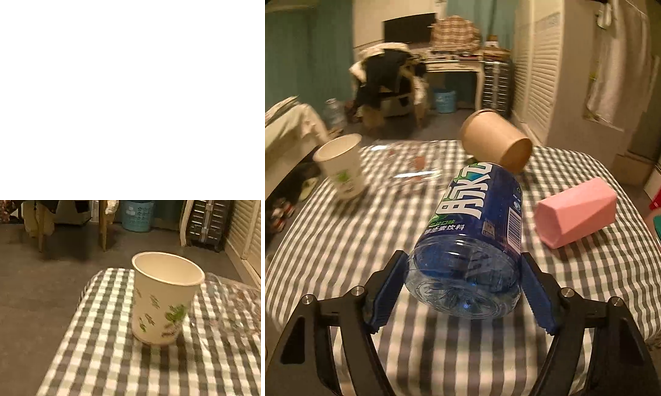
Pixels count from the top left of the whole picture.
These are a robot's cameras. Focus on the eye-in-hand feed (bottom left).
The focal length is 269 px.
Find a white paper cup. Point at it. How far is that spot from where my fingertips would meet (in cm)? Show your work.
Where the fingertips would meet: pixel (110, 391), depth: about 13.1 cm
White paper cup: pixel (165, 298), depth: about 23.8 cm
Ahead = object depth - fingertip depth = 23.8 - 13.1 = 10.7 cm
Right of the fingertips: about 4.8 cm
Down from the fingertips: about -5.6 cm
Straight-line distance = sqrt(ahead^2 + right^2 + down^2) = sqrt(10.7^2 + 4.8^2 + (-5.6)^2) = 13.0 cm
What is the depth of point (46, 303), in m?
1.264
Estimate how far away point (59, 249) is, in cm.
183.4
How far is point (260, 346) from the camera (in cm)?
28.9
